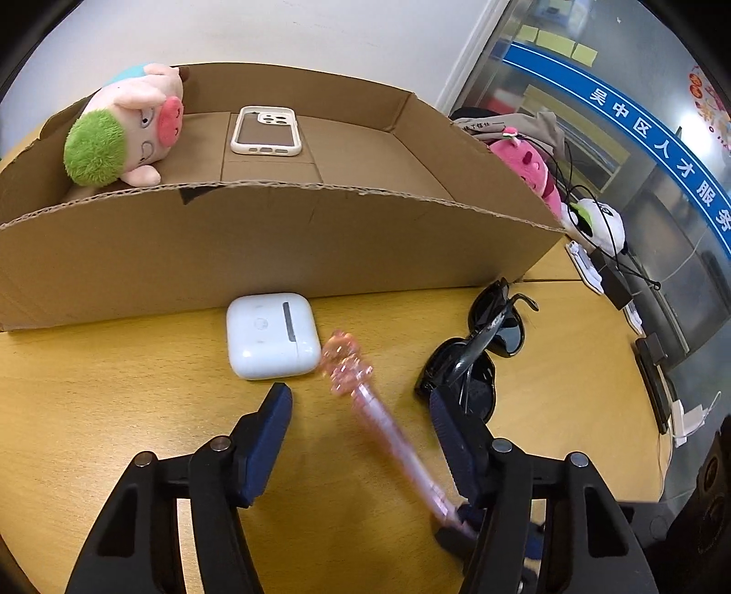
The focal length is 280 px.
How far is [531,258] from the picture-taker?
20.3 cm

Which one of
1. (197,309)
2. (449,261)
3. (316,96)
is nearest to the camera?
(197,309)

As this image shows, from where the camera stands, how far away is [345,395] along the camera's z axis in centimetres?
13.4

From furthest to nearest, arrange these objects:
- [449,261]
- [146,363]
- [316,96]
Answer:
[316,96] → [449,261] → [146,363]

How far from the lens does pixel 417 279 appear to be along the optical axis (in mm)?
174

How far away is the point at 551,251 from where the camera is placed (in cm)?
36.2

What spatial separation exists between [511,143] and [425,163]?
190 millimetres

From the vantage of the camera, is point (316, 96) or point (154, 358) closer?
point (154, 358)

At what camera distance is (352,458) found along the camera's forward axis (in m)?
0.117

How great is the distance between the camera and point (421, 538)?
0.330 ft

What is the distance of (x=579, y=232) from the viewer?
42.4 centimetres

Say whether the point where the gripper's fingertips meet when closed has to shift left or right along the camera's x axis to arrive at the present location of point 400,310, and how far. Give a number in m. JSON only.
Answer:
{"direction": "right", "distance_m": 0.025}

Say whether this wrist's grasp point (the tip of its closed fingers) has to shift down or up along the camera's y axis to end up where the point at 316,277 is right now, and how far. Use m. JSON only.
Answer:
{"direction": "up", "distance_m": 0.053}

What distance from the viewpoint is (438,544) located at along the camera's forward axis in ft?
0.327

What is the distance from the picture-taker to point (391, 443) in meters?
0.125

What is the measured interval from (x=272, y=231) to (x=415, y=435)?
116 mm

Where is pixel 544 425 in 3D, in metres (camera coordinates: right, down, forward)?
(0.134, 0.082, 0.163)

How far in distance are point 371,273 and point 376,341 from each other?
0.038 metres

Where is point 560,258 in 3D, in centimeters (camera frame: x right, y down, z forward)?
(31.8, -8.9, 36.3)

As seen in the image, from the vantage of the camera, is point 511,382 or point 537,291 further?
point 537,291

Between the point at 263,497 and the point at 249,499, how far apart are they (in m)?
0.050

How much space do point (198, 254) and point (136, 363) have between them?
6.9cm

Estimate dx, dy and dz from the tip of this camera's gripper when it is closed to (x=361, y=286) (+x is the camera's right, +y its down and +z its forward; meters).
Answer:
(0.000, -0.051, 0.029)

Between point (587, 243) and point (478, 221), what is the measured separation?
0.517m

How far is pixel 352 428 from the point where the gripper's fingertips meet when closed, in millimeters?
21

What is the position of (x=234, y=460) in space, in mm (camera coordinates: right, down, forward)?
(-35, 40, 64)

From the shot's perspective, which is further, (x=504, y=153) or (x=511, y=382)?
(x=504, y=153)
